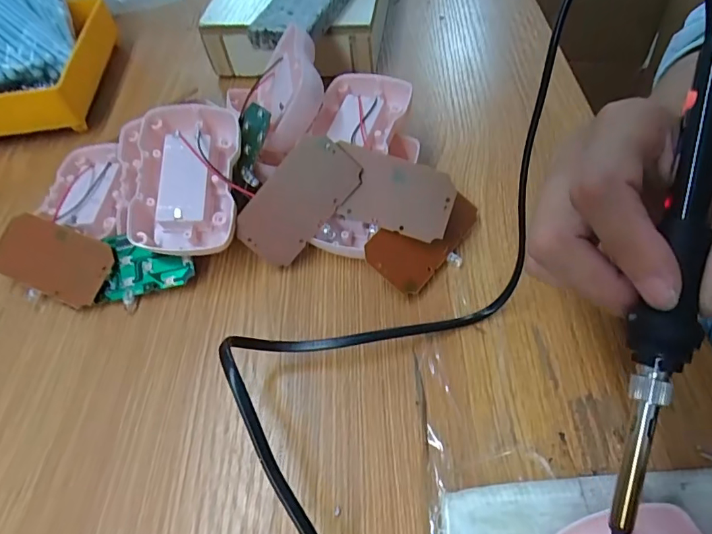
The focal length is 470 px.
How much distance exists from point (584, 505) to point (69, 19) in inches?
19.38

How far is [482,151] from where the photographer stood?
315mm

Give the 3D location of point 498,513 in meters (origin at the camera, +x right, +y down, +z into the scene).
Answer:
(0.056, 0.097, 0.182)

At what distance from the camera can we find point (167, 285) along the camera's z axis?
0.27m

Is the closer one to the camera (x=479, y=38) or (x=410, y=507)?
(x=410, y=507)

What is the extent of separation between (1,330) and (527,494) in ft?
0.93

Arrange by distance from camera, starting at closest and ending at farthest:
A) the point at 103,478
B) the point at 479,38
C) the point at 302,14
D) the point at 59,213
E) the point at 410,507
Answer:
the point at 410,507, the point at 103,478, the point at 59,213, the point at 302,14, the point at 479,38

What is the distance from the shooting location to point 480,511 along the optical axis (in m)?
0.18

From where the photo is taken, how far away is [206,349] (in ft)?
0.82

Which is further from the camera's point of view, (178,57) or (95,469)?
(178,57)

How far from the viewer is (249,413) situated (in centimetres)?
18.6

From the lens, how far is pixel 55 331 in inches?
10.62

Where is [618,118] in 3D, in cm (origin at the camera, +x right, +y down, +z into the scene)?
(9.3, -5.2, 15.9)

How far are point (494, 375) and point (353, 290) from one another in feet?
0.29

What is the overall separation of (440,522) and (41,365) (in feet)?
0.71

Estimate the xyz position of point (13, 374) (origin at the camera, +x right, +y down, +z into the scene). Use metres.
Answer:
(-0.176, 0.056, 0.258)

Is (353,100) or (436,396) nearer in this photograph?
(436,396)

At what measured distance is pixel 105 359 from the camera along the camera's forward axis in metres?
0.26

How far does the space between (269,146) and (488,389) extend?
0.615 feet

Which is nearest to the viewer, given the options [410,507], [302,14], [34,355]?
[410,507]

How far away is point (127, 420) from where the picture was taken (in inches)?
9.18

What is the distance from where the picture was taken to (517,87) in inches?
13.78

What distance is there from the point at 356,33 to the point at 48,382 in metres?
0.29
